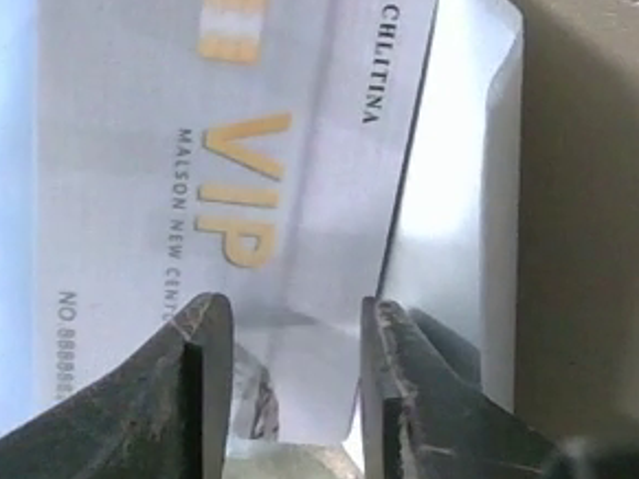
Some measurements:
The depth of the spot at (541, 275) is 136mm.
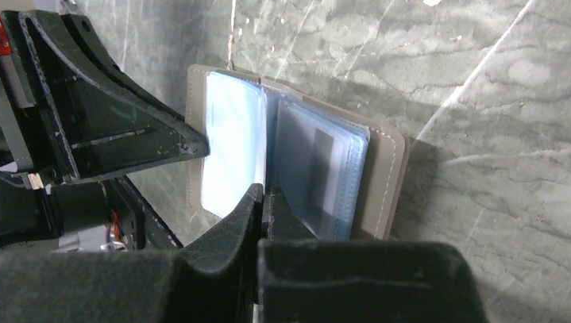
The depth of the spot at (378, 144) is 132mm.
